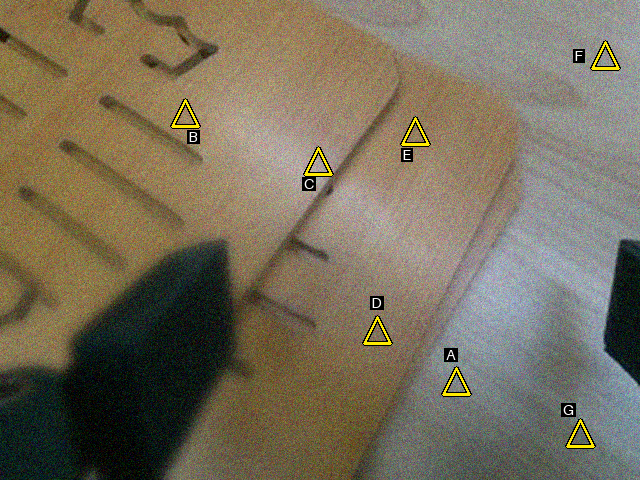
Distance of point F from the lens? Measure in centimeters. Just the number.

12.5

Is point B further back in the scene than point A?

Yes.

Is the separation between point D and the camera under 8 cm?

No.

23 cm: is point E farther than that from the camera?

No.

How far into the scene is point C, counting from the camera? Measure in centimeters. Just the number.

12.1

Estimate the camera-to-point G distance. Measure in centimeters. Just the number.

10.2

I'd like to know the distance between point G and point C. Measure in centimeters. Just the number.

8.7

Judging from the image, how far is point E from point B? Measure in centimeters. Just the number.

5.9

